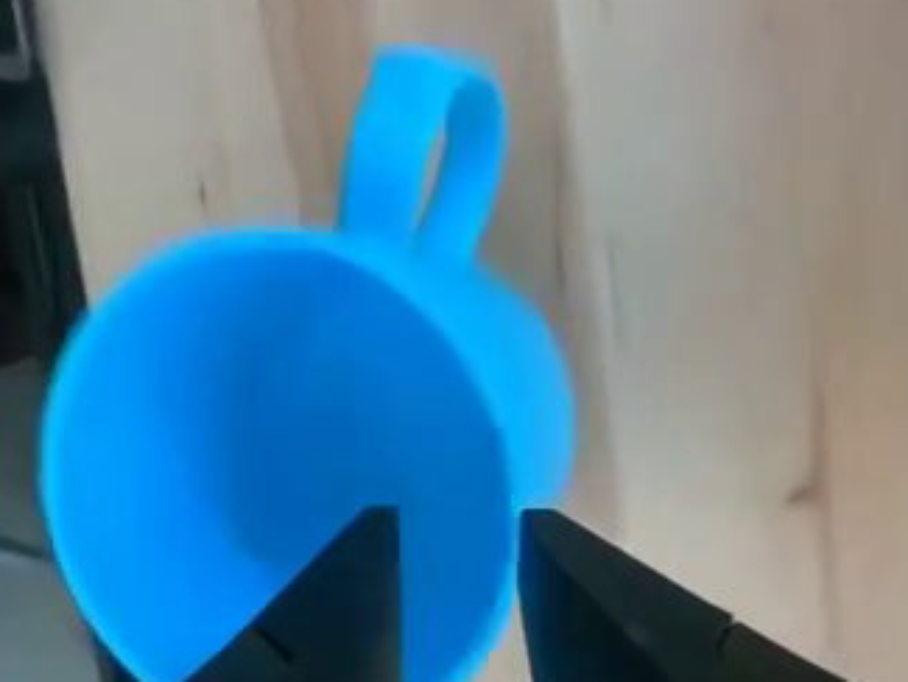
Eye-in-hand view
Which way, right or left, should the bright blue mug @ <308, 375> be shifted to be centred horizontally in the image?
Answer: right
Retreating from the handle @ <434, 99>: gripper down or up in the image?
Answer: down
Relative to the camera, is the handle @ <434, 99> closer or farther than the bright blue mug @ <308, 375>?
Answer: closer
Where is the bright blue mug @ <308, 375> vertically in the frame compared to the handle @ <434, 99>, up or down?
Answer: down
